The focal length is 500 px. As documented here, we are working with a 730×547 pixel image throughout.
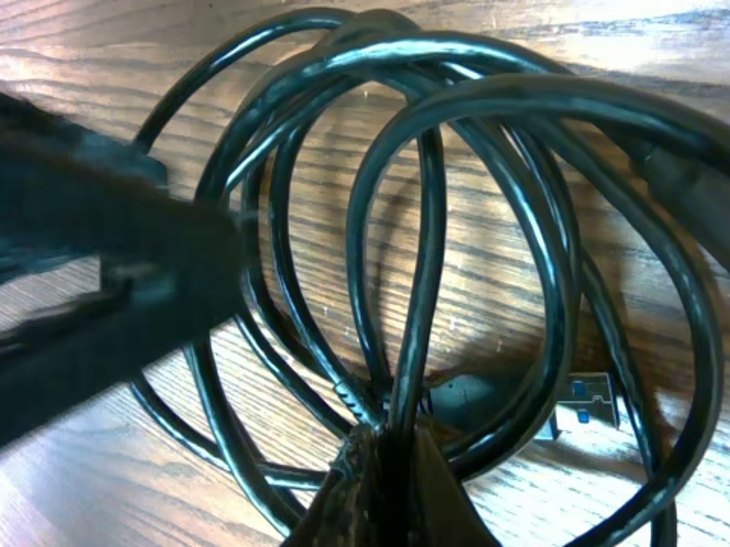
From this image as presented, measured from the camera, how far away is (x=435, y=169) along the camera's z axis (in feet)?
0.336

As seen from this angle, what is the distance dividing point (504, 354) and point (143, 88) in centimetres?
15.4

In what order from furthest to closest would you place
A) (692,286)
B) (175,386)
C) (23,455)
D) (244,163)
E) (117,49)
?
(23,455)
(175,386)
(117,49)
(244,163)
(692,286)

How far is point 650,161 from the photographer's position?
0.277 ft

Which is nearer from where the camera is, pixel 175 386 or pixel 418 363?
pixel 418 363

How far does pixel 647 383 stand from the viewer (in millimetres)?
98

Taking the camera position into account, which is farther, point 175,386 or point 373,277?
point 175,386

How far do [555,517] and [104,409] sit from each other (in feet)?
0.722

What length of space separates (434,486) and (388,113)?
89mm

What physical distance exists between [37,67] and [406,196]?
193mm

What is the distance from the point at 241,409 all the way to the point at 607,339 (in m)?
0.134

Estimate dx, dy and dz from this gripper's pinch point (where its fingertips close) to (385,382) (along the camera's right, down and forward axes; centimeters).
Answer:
(-0.2, -0.5, 4.0)

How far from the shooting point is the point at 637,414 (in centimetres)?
9.7

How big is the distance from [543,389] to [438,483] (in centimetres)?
4.0

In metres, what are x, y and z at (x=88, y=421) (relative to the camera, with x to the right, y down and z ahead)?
(-0.141, 0.076, 0.265)

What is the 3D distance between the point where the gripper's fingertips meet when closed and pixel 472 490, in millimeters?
47

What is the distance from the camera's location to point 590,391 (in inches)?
4.04

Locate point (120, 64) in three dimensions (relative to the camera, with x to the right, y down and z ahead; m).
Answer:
(-0.088, -0.076, 0.185)

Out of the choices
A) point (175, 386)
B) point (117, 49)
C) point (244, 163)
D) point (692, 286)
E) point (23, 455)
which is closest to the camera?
point (692, 286)

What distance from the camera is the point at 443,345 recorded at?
12.7 cm

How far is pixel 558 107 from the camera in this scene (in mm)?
78

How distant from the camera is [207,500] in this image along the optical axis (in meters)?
0.212

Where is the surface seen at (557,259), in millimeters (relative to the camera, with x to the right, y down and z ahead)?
(36, -3, 91)

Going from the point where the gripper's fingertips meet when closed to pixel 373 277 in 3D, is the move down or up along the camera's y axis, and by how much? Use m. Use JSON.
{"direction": "up", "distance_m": 0.033}

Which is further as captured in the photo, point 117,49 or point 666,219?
point 117,49

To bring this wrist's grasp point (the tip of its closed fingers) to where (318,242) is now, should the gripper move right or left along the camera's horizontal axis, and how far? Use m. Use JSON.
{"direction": "left", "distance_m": 0.021}

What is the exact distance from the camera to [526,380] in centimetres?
10.7
